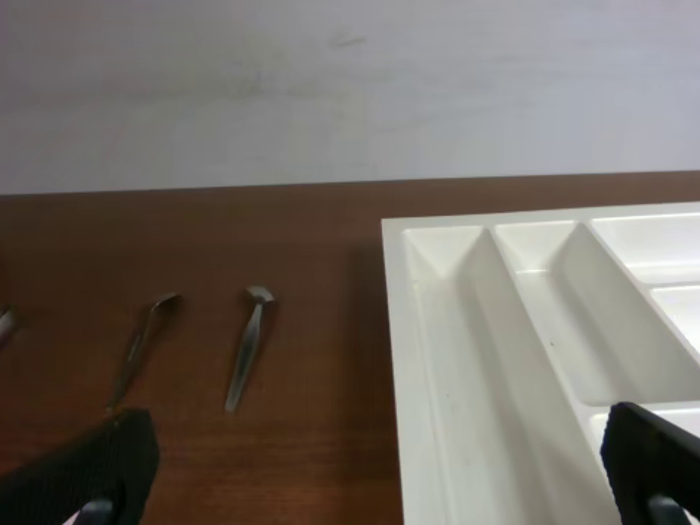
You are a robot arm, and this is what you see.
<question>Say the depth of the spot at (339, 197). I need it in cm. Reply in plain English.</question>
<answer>The distance between the lens and the spot at (339, 197) is 58.7 cm.</answer>
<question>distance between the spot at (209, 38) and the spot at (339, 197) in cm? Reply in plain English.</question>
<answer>The estimated distance from the spot at (339, 197) to the spot at (209, 38) is 23.3 cm.</answer>
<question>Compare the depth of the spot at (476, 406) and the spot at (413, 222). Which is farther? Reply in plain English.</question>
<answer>Seen from the camera, of the spot at (476, 406) and the spot at (413, 222) the further one is the spot at (413, 222).</answer>
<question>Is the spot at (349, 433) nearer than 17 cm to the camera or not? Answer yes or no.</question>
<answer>No</answer>
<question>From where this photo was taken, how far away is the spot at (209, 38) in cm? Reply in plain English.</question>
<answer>The z-distance from the camera to the spot at (209, 38) is 55.2 cm.</answer>
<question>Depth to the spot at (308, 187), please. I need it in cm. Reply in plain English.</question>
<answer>By my estimate, the spot at (308, 187) is 62.0 cm from the camera.</answer>
